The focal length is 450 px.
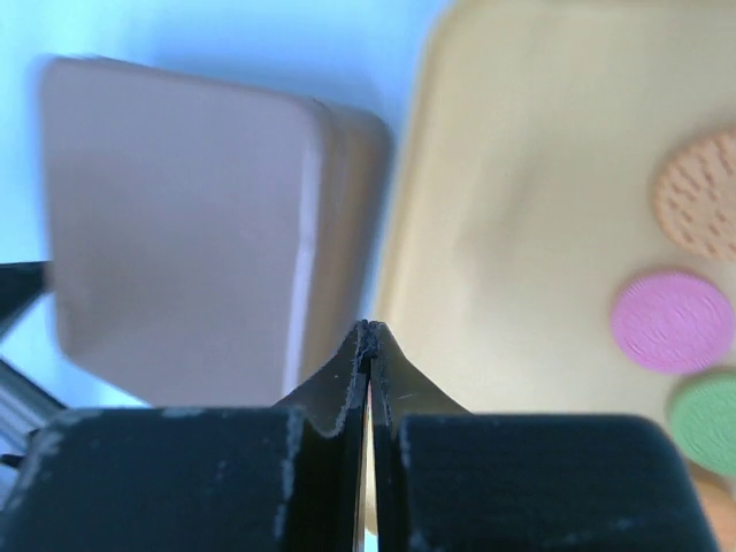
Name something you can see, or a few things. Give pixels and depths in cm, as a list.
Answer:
- tray (518, 230): 21.2 cm
- green cookie (707, 420): 18.9 cm

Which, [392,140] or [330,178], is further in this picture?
[392,140]

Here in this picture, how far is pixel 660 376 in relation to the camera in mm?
196

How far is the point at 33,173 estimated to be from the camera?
1.245 feet

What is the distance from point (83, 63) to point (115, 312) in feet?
0.43

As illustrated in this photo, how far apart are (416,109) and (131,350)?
0.681 ft

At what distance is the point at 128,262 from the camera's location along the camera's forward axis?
24.2 centimetres

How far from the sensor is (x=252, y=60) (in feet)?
0.85

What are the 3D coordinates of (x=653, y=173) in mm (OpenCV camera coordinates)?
(115, -43, 182)

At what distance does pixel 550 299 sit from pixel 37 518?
21.0 centimetres

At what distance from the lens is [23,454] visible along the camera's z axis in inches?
17.67

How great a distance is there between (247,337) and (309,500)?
0.18m

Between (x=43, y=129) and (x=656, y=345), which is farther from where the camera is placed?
(x=43, y=129)

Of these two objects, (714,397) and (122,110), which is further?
(122,110)

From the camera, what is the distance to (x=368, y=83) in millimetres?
232

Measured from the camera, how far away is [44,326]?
42.6 centimetres

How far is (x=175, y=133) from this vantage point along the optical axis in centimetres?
20.5

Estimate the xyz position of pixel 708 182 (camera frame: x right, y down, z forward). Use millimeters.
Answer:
(128, -37, 169)
